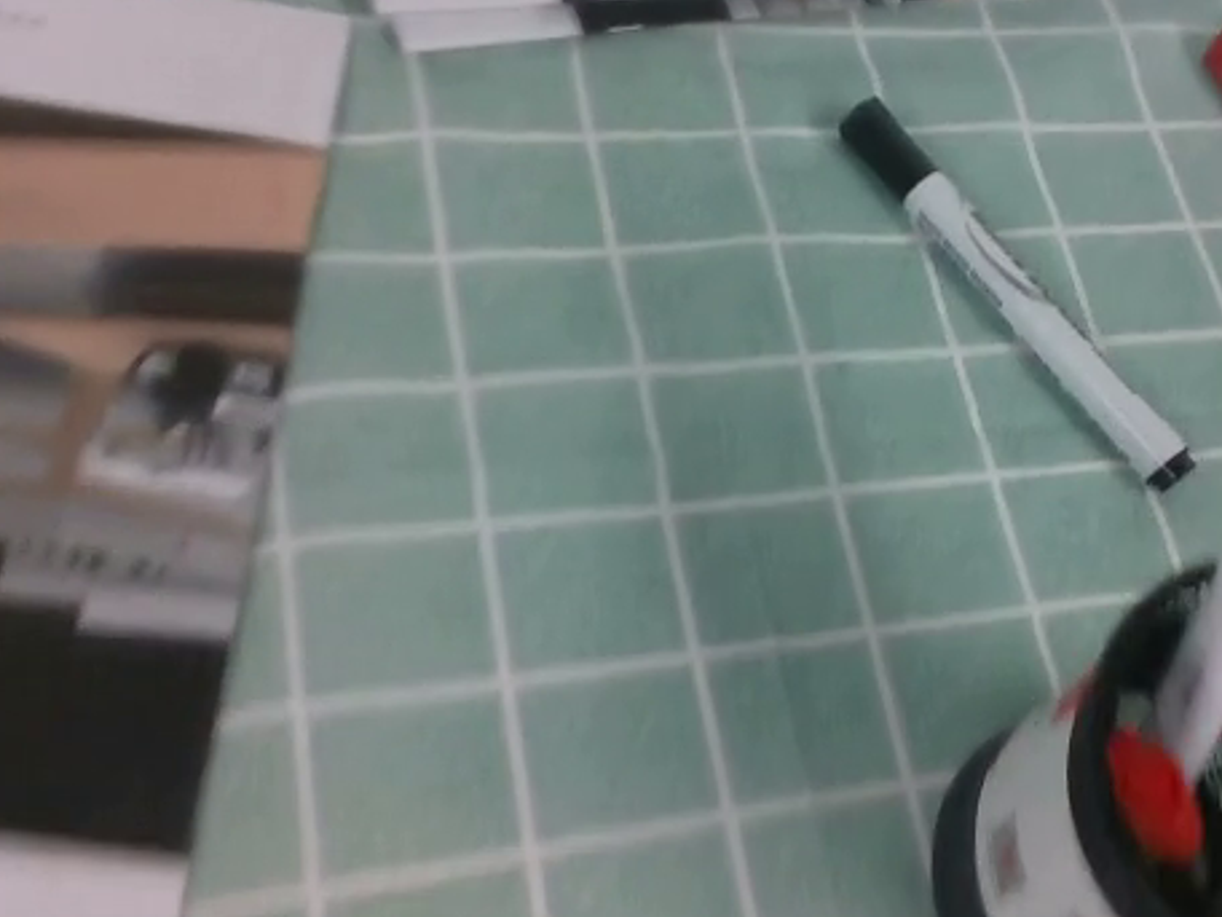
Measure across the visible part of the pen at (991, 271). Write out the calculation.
Physical span ≈ 14.8 cm
Edges: (850, 114), (1178, 479)
Apparent span = √((1178 − 850)² + (479 − 114)²) = 491 px
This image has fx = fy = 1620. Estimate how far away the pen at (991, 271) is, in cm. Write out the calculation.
Distance = focal length × physical span ÷ apparent span = 1620 × 14.8 ÷ 491 = 48.8 cm
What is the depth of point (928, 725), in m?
0.416
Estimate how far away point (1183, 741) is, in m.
0.336
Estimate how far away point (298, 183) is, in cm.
44.4
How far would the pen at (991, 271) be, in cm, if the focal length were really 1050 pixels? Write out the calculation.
Distance = focal length × physical span ÷ apparent span = 1050 × 14.8 ÷ 491 = 31.6 cm
